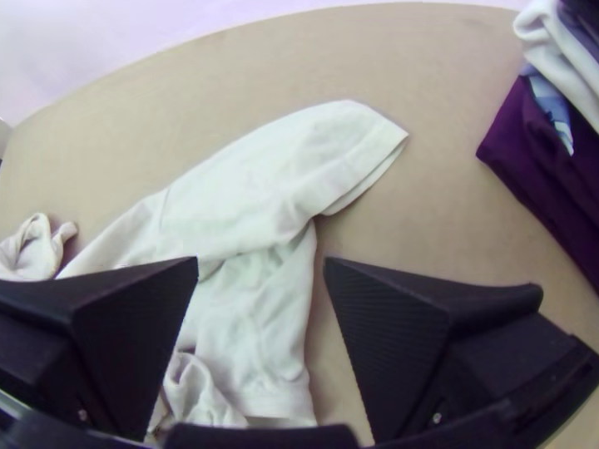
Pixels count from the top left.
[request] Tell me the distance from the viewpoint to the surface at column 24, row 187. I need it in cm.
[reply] around 30.2 centimetres
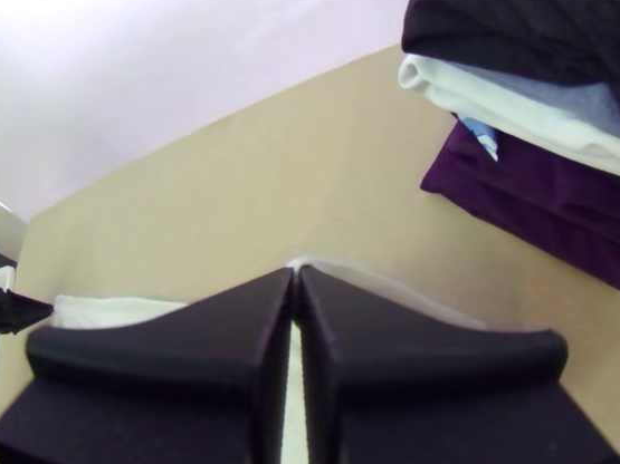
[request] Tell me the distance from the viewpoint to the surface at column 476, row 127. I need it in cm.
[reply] around 24.1 centimetres
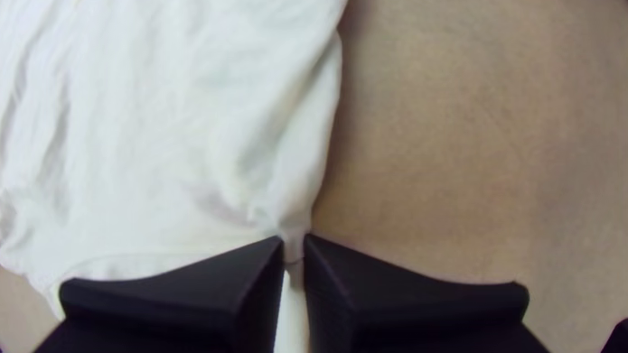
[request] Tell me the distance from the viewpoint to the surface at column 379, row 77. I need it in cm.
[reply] around 11.4 centimetres
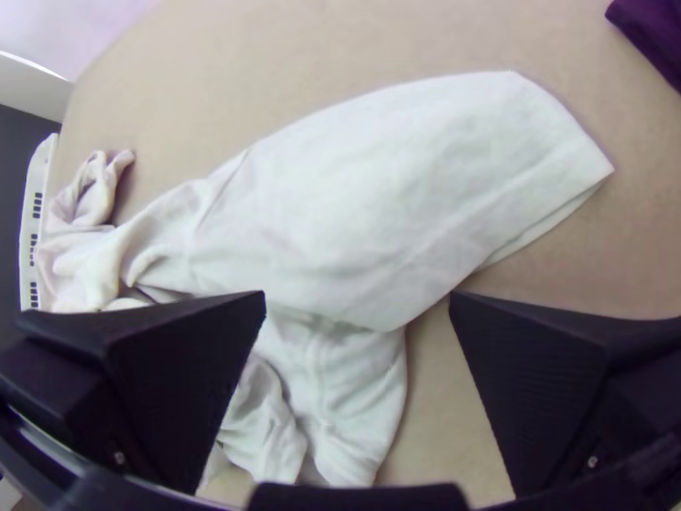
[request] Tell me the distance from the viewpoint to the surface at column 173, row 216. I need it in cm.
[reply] around 15.7 centimetres
